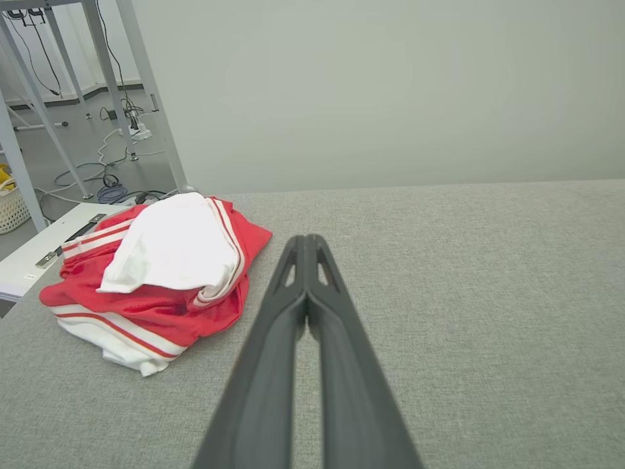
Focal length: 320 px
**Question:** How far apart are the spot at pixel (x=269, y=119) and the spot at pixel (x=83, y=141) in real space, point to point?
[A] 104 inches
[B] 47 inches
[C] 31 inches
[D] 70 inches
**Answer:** [D]

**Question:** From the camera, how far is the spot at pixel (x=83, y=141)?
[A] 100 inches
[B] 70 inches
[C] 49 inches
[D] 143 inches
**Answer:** [B]

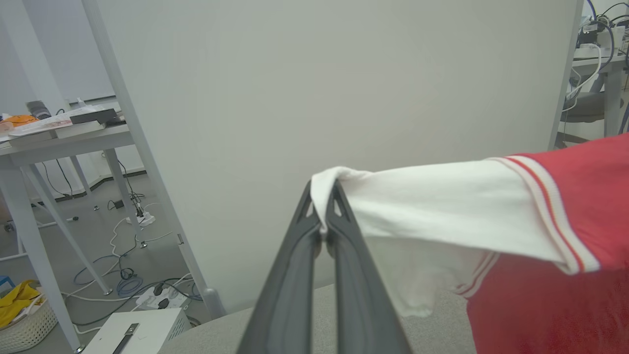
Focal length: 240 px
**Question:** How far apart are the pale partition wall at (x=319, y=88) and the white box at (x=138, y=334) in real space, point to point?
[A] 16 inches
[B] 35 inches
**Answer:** [B]

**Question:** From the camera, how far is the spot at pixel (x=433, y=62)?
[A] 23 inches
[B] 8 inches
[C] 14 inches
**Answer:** [A]

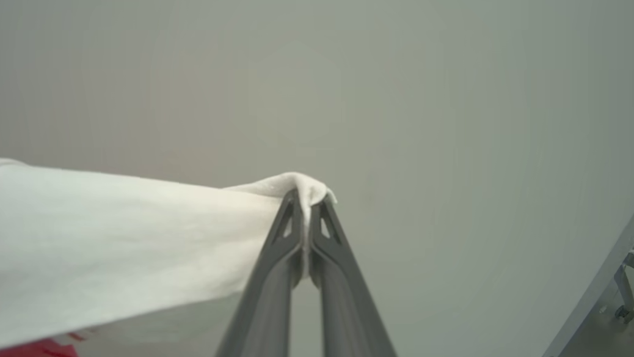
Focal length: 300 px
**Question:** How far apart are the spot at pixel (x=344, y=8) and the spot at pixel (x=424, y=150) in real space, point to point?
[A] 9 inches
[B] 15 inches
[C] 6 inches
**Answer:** [C]

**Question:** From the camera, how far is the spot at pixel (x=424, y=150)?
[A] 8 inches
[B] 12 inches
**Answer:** [B]

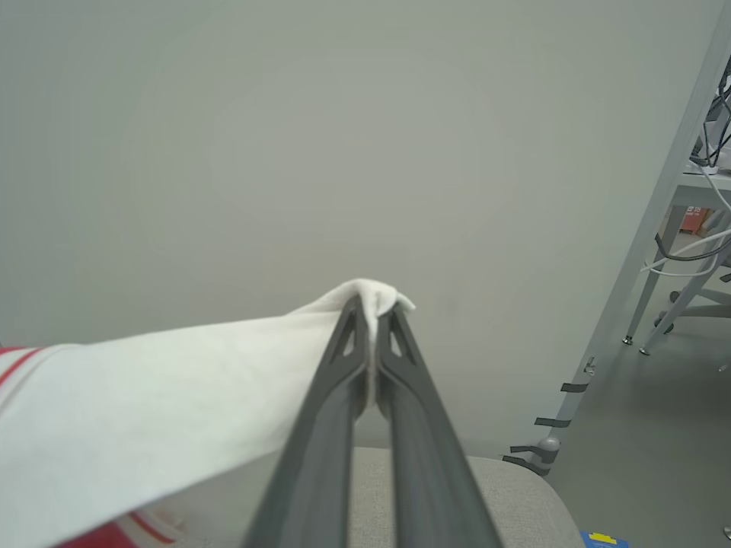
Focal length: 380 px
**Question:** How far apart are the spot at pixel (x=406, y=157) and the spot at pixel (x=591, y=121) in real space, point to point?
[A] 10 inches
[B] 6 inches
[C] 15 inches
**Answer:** [A]

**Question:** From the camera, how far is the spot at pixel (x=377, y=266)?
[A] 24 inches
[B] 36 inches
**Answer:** [A]

